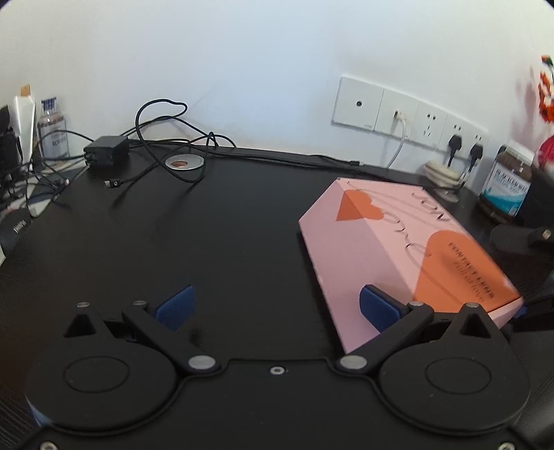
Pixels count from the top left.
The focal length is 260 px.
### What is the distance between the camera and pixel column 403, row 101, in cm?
41.5

